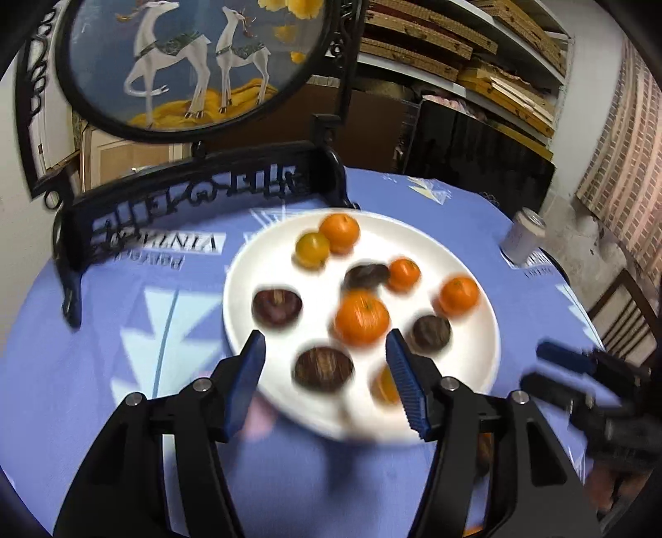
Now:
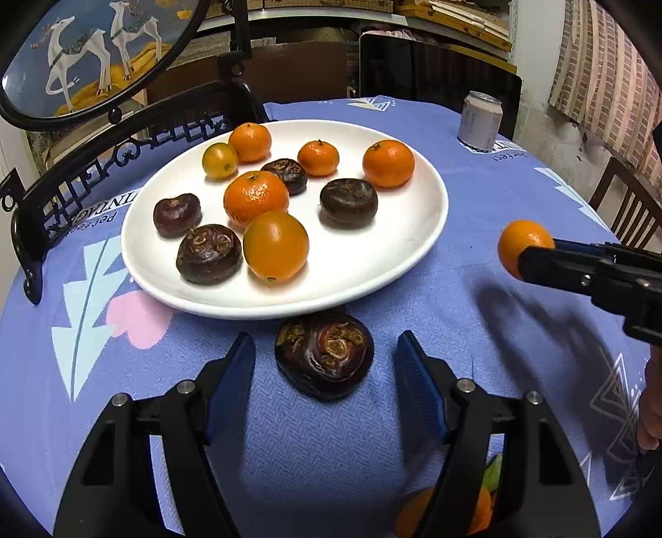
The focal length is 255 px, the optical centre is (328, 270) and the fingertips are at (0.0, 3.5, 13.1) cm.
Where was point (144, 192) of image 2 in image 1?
[237, 267]
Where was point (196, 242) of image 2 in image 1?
[323, 369]
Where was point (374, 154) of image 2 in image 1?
[453, 291]
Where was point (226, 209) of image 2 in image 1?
[337, 326]
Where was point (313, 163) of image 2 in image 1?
[399, 279]
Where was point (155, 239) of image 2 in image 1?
[251, 324]
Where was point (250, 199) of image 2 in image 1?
[362, 327]
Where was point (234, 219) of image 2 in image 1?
[343, 339]
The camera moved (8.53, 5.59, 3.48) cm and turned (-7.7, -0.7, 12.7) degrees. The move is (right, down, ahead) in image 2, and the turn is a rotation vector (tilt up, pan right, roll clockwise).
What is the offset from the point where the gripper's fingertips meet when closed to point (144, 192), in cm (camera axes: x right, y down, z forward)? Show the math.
In image 1: (237, 267)
Lens distortion: too large to triangulate
Depth: about 17.5 cm
Right of the camera: about -16.3 cm
Down from the camera: about -6.9 cm
Offset = (right, down, depth) - fingertips = (-16.3, -6.9, 17.5) - (0.0, 3.5, 13.1) = (-16.3, -10.4, 4.4) cm
Between the fingers? no
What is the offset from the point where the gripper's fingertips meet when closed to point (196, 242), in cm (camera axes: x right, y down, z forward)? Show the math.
In image 1: (323, 369)
Lens distortion: too large to triangulate
Depth: about 13.4 cm
Right of the camera: about -7.7 cm
Down from the camera: about -1.6 cm
Offset = (right, down, depth) - fingertips = (-7.7, -1.6, 13.4) - (0.0, 3.5, 13.1) = (-7.7, -5.1, 0.3) cm
Between the fingers? no
